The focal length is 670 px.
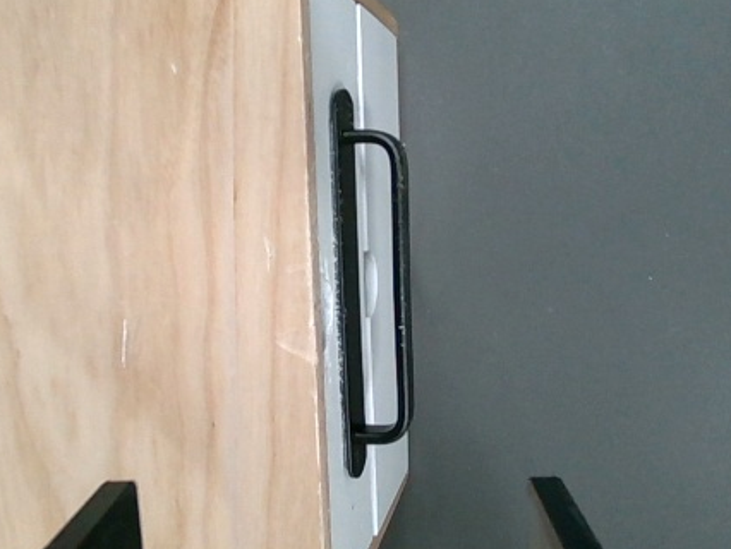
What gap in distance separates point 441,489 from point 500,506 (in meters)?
0.047

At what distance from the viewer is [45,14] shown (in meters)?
0.313

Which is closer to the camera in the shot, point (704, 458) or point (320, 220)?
point (320, 220)

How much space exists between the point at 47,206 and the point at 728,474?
1.557 ft

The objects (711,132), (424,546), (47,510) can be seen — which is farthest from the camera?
(424,546)

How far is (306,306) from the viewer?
0.991 ft

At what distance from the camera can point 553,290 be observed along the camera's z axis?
482 mm

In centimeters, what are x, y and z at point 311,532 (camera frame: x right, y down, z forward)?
(-2.6, 12.5, 32.2)

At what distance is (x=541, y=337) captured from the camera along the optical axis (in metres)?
0.489

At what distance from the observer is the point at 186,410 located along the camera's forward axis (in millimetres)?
328

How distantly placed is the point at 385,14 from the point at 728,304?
1.008 feet

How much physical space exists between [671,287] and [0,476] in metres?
0.438

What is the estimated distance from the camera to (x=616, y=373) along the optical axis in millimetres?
479

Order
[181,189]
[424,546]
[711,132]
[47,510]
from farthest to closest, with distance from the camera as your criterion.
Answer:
[424,546], [711,132], [47,510], [181,189]

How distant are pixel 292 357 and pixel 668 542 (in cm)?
35.3

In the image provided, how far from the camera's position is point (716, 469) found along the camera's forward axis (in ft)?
1.544

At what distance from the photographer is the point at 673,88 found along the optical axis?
44.2 centimetres

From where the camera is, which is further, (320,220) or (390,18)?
(390,18)

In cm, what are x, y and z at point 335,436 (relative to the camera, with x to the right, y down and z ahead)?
(-1.5, 8.1, 33.4)

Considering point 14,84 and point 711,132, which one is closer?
point 14,84

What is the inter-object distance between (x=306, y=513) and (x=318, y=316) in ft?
0.317

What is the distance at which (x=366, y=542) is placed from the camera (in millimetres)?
397

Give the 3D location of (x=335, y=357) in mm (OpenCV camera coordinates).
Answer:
(-15, 42, 333)
